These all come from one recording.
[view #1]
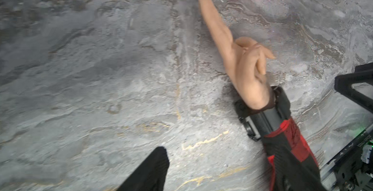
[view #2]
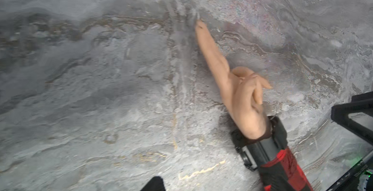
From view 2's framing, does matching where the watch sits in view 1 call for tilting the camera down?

yes

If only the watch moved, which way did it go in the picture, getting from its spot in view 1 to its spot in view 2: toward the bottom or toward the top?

toward the bottom

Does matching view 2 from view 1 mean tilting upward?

yes

